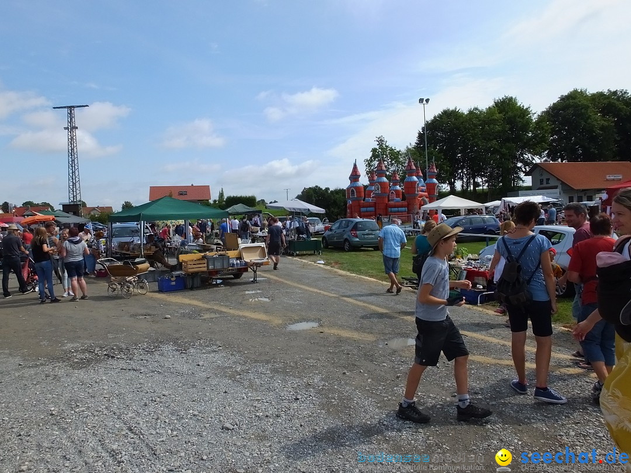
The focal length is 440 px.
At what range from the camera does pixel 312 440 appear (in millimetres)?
3375

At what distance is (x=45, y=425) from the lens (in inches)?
148

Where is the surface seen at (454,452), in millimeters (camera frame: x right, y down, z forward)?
(987, 1533, 3143)

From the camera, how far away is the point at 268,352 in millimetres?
5566

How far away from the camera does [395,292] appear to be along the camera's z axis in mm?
9609

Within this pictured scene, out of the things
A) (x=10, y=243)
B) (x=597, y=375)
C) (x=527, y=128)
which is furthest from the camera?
(x=527, y=128)

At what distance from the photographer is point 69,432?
11.8 ft

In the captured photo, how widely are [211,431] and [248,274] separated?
10.0 meters

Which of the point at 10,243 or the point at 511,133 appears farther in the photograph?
the point at 511,133

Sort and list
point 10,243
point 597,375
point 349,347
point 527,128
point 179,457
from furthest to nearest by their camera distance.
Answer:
point 527,128 > point 10,243 > point 349,347 > point 597,375 > point 179,457

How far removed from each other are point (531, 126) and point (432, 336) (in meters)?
58.9

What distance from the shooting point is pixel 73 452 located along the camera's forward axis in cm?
330

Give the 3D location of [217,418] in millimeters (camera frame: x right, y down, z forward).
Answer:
(-835, 1552, 3785)

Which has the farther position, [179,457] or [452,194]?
[452,194]

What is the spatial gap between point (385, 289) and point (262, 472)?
7424mm

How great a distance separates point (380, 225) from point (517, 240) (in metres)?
24.4

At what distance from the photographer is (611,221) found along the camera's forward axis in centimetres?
413

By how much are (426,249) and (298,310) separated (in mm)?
2528

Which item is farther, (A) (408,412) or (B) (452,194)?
(B) (452,194)

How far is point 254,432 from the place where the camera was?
352 centimetres

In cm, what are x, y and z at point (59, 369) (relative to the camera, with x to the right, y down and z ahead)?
(-297, 155, 516)

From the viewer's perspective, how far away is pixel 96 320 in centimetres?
775

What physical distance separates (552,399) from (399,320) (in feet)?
10.9
